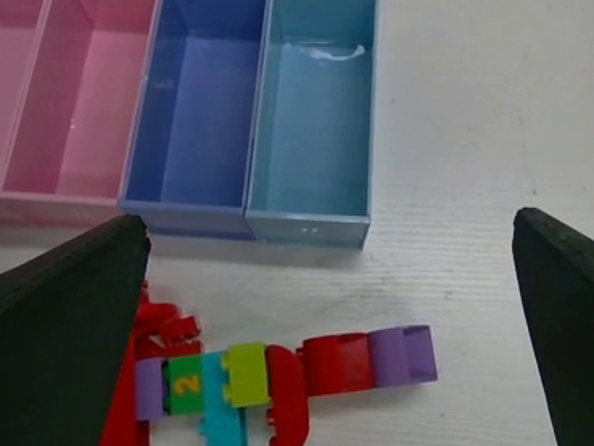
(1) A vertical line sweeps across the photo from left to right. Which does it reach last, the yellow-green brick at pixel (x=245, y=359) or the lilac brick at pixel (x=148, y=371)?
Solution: the yellow-green brick
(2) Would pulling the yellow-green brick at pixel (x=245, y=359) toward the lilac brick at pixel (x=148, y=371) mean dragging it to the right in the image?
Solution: no
